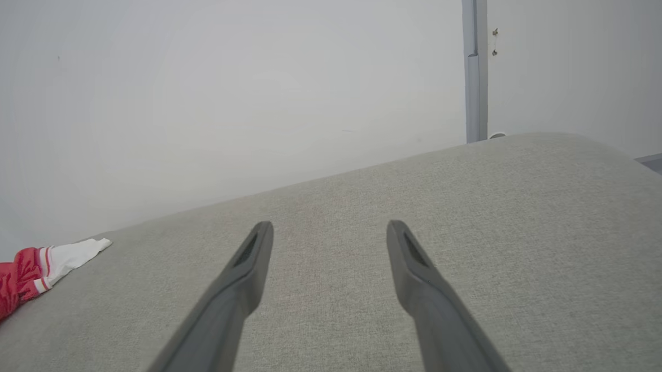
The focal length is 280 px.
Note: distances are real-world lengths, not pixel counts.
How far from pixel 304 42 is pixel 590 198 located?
0.492 meters

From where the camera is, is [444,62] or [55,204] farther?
[55,204]

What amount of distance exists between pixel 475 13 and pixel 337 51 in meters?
0.289

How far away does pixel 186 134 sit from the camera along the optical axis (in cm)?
61.1

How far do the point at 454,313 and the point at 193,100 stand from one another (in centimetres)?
63.3

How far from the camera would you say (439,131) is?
0.626m

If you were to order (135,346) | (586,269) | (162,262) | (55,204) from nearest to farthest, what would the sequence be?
1. (586,269)
2. (135,346)
3. (162,262)
4. (55,204)

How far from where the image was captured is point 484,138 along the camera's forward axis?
2.248 feet

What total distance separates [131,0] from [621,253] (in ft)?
2.511

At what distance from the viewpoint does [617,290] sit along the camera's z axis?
20.9 cm

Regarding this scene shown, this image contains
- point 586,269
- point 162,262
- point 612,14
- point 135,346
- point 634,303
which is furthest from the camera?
point 612,14

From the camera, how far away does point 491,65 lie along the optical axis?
60.3 cm

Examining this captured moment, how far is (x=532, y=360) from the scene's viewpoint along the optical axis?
0.192m

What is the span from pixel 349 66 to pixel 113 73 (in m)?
0.478

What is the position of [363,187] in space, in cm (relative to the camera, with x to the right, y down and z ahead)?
(4.7, 0.3, 41.4)

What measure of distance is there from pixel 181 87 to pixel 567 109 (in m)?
0.871

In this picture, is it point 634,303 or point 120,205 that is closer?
point 634,303

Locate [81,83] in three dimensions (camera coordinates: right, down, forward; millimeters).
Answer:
(-518, -213, 548)

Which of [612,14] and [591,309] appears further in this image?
[612,14]

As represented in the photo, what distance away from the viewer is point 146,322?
308 millimetres

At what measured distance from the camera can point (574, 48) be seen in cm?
58.7

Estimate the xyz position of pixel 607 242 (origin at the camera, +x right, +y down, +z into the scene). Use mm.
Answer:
(242, 50, 244)

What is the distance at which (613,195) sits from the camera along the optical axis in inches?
11.42
